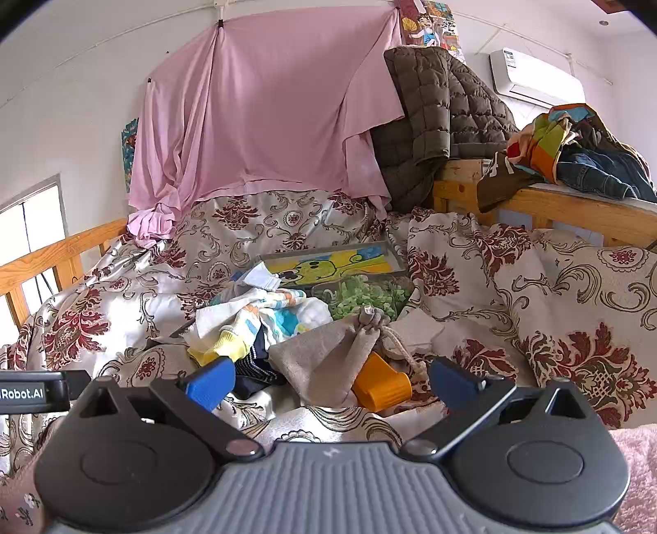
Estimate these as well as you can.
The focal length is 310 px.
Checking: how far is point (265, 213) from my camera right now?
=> The depth is 95.6 cm.
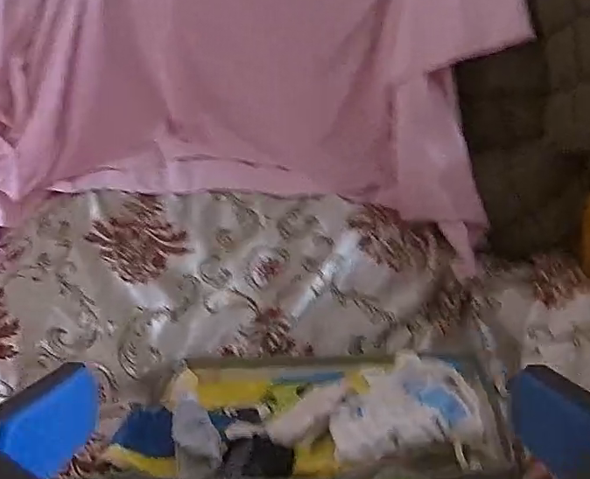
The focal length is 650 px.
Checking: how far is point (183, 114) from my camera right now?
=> The depth is 122.1 cm.
